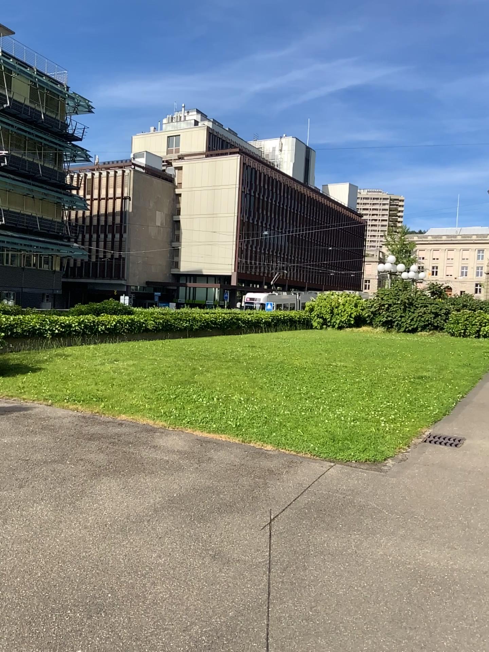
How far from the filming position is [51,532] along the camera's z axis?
10.8 feet

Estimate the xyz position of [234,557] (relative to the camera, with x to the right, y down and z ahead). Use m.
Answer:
(-0.05, 1.36, 3.08)

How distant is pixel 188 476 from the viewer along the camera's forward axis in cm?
446

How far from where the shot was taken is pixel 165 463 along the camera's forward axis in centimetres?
477

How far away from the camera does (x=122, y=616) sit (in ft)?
8.20

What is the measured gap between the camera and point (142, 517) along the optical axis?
359 centimetres

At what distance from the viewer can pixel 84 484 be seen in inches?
163

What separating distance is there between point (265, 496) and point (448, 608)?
161 cm

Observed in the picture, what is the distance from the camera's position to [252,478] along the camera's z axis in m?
4.42

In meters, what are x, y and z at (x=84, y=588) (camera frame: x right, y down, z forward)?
(-0.80, 1.35, 2.71)

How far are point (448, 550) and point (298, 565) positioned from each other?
96cm

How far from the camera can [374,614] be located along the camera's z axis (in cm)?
261

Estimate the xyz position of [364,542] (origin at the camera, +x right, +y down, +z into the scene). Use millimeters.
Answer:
(747, 1384, 3355)

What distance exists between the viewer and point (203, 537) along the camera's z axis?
333 cm
